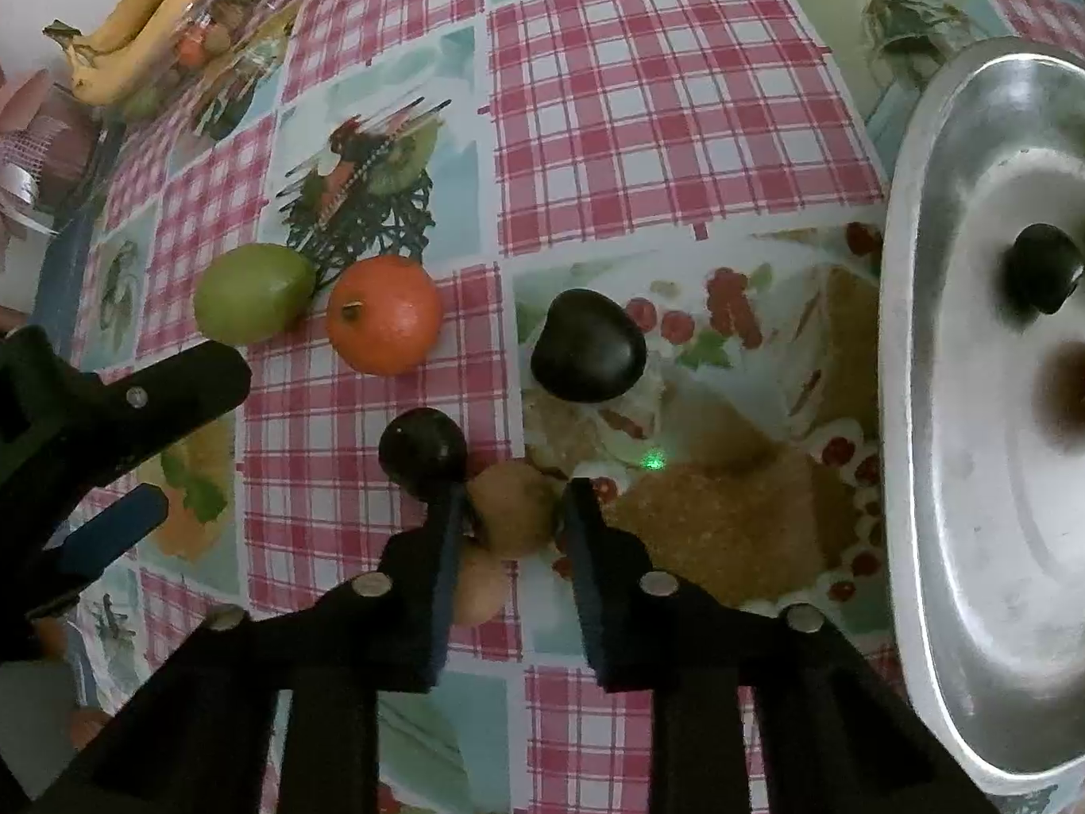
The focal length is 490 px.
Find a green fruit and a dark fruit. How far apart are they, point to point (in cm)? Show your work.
Green fruit: pixel (256, 290), depth ≈ 16.0 cm
Dark fruit: pixel (591, 354), depth ≈ 11.7 cm
Offset across the image ≈ 11.5 cm
Depth offset = 16.0 − 11.7 = 4.3 cm
Total distance = √(offset across the image² + depth offset²) = √(11.5² + 4.3²) = 12.3 cm
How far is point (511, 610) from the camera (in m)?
0.134
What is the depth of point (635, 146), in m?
0.141
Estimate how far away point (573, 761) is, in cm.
11.6
